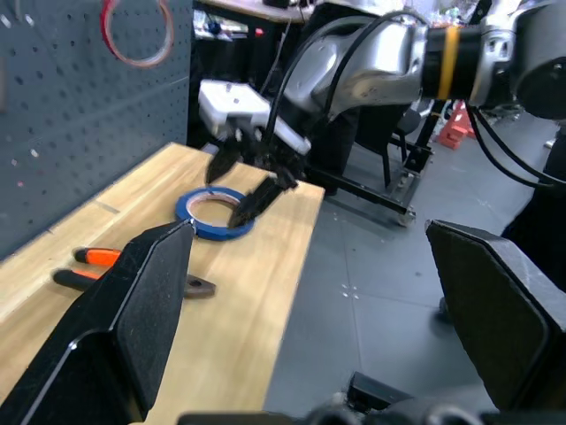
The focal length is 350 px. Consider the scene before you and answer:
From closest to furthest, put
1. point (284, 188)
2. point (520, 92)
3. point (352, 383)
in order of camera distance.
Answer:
point (520, 92)
point (284, 188)
point (352, 383)

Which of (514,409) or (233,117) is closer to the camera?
(514,409)

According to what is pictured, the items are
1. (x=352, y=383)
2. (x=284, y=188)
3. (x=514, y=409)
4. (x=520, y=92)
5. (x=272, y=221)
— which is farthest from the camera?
(x=352, y=383)

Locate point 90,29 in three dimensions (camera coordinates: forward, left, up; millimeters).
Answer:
(389, 218, 209)

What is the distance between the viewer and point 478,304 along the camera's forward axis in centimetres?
8.0

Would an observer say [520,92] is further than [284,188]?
No

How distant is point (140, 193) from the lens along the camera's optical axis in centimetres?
49.1

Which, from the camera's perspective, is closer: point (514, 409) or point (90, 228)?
point (514, 409)

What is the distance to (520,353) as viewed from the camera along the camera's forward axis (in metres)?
0.07

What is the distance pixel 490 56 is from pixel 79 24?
405 millimetres

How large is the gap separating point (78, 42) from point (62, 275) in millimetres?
254

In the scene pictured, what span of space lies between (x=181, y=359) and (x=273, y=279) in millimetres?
136

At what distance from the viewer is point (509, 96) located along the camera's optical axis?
0.911 feet

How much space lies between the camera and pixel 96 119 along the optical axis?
0.45 metres

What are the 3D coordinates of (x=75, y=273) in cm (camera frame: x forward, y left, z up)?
(35.0, 21.0, -6.0)

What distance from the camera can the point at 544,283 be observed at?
0.222ft

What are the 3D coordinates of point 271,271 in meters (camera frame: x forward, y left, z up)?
(0.409, 0.014, -0.067)

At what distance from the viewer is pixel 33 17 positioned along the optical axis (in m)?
0.32

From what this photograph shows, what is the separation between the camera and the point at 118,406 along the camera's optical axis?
0.214 ft

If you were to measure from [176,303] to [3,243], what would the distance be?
0.38 metres

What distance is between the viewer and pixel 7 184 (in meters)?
0.35

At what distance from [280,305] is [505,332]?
31.4 centimetres

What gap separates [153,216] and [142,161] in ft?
0.55
